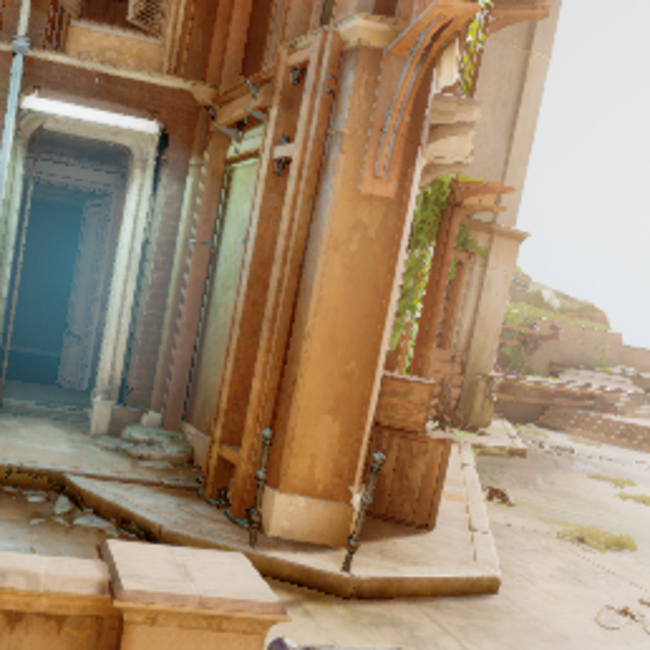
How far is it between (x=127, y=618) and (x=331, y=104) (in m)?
5.60

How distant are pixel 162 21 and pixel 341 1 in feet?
10.5

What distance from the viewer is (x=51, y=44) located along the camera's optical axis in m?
9.40

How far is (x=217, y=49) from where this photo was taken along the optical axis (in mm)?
9935

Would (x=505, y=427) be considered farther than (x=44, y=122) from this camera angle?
Yes

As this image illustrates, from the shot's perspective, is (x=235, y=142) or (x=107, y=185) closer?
(x=235, y=142)

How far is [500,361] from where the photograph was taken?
28246mm

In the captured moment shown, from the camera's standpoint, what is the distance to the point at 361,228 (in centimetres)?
733

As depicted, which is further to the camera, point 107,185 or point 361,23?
point 107,185

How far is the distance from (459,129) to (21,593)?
6.84 metres

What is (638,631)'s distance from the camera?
7.43 m

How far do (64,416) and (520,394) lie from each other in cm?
1554

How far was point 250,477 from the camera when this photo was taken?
7409 millimetres

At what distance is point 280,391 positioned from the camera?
7520 millimetres

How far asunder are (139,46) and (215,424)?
496cm

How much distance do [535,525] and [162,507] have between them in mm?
5407

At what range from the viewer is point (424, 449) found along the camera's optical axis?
872 centimetres

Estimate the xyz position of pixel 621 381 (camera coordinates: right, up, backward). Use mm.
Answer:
(9689, -2067, -30309)

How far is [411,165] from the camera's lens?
7406 mm

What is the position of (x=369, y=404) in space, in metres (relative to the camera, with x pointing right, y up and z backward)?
(0.34, -0.73, -7.47)

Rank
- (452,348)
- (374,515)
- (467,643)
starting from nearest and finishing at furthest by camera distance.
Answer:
(467,643) < (374,515) < (452,348)

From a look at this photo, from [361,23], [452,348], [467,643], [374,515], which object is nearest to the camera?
[467,643]

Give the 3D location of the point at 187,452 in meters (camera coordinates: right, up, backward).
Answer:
(-1.66, -1.53, -9.41)
